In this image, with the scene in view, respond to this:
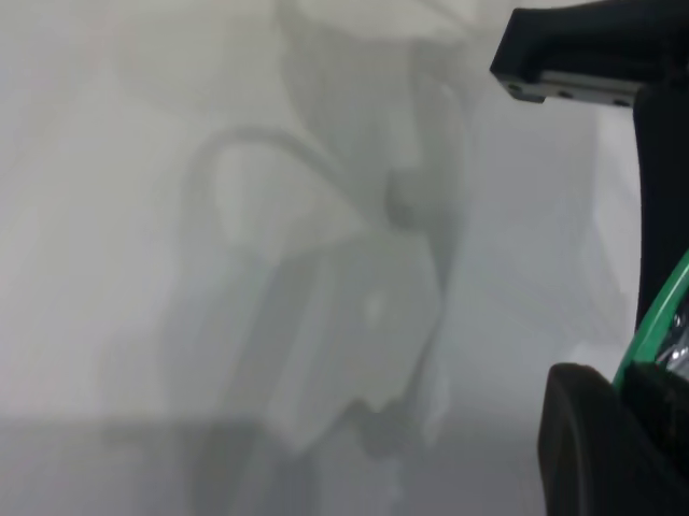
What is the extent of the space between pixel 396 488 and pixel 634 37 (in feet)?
0.351

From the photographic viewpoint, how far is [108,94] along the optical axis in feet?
0.502

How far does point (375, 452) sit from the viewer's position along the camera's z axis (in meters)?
0.154

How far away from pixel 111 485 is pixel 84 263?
4.6 cm

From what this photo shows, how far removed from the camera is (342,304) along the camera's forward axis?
0.532ft

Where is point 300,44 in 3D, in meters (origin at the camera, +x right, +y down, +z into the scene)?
(-0.014, -0.060, 0.180)

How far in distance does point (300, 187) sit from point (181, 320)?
0.150 ft

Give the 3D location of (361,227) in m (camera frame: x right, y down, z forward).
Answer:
(0.002, -0.010, 0.171)

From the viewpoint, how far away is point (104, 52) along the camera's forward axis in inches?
6.13

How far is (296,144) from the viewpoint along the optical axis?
17.0cm

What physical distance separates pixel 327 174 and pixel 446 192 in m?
0.036

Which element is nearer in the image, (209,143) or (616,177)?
(209,143)

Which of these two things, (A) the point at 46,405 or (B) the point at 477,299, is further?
(B) the point at 477,299

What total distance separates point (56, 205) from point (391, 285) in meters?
0.080

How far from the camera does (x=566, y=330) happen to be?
0.619ft

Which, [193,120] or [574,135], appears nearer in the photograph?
[193,120]

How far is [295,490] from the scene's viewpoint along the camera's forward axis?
144 mm

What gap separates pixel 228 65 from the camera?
6.63 inches

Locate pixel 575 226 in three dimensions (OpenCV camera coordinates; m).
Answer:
(0.068, -0.012, 0.202)

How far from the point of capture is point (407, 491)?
155 mm

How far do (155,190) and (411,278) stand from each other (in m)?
0.067
